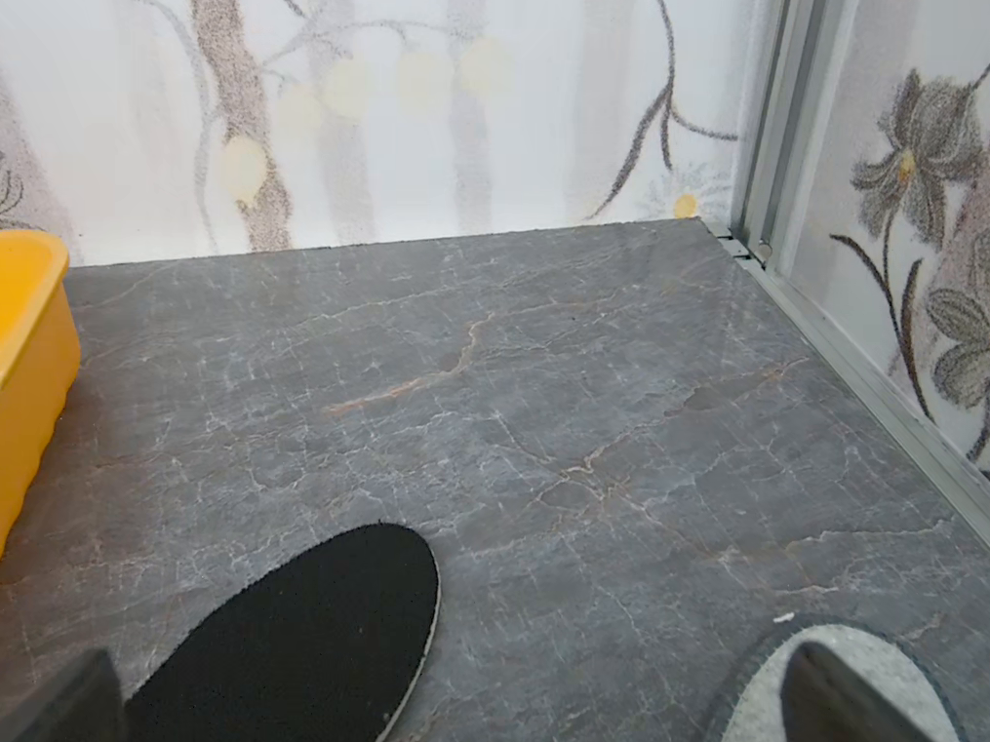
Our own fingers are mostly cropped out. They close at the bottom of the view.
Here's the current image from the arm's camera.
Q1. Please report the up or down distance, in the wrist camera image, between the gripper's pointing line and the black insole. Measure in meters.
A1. 0.117 m down.

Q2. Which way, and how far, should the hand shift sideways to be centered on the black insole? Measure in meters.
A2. 0.058 m to the left.

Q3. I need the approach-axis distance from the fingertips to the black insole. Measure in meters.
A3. 0.079 m.

